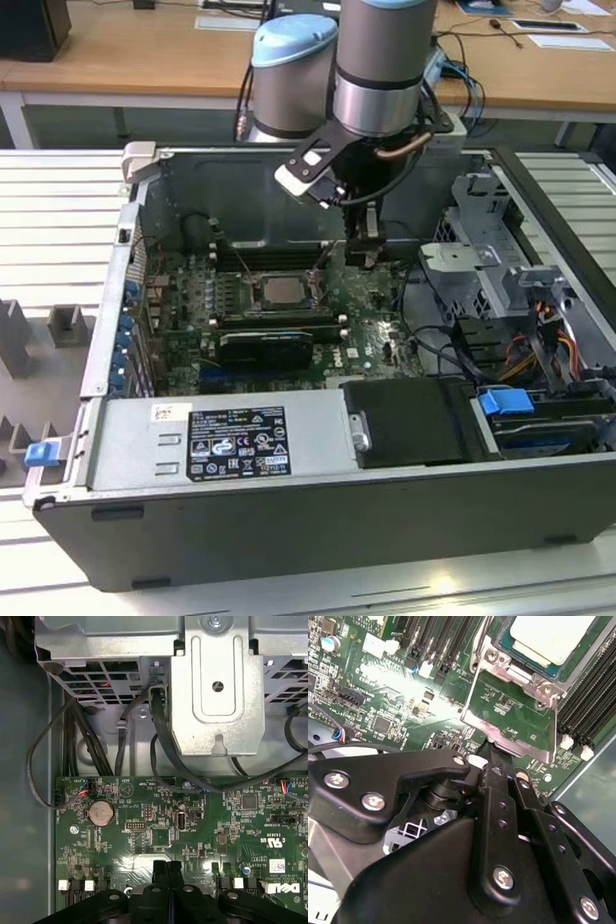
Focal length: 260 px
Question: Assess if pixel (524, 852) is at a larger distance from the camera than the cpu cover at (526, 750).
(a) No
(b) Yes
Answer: (a) No

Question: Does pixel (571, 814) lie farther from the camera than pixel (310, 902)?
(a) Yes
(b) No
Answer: (b) No

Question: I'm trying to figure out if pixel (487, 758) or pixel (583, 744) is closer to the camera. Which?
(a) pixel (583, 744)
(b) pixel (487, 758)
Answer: (b) pixel (487, 758)

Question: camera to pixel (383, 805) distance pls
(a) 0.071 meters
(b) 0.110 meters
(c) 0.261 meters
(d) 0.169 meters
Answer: (a) 0.071 meters

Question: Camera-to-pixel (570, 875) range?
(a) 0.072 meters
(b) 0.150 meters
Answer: (a) 0.072 meters

